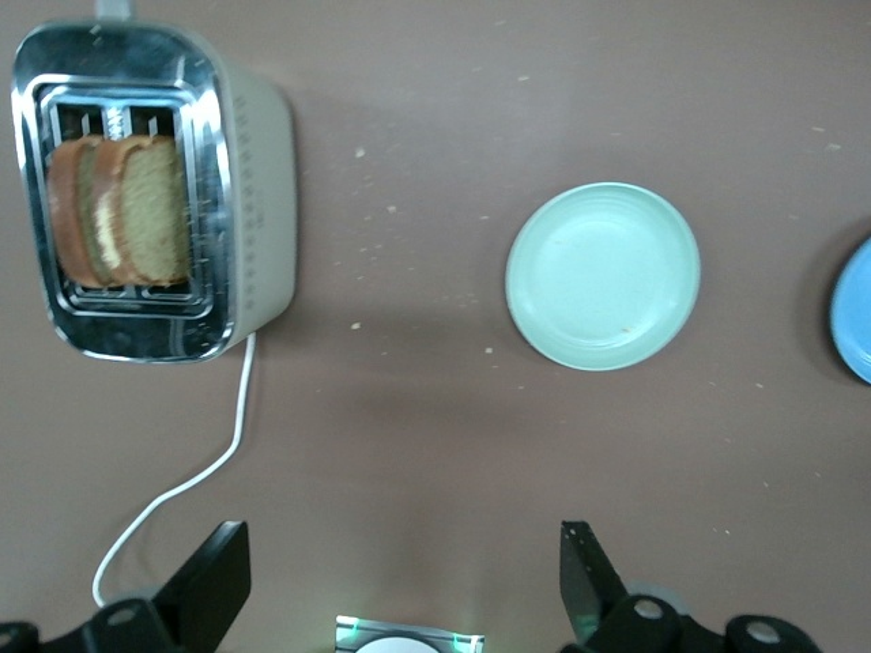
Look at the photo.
[request] gap between jaw tips and the toaster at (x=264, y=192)? (Unit: cm) Answer in JSON.
[reply] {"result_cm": 36.7}
